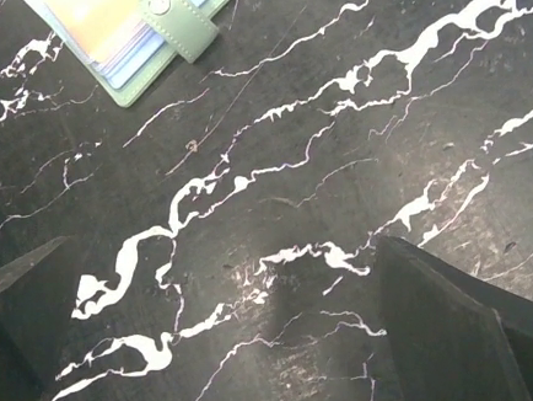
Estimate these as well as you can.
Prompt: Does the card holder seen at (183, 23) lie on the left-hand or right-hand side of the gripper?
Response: Left.

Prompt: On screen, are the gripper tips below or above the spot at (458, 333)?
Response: Above.

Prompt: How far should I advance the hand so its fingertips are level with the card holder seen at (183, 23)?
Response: 13.6cm.

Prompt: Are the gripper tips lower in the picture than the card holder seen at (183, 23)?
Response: Yes.

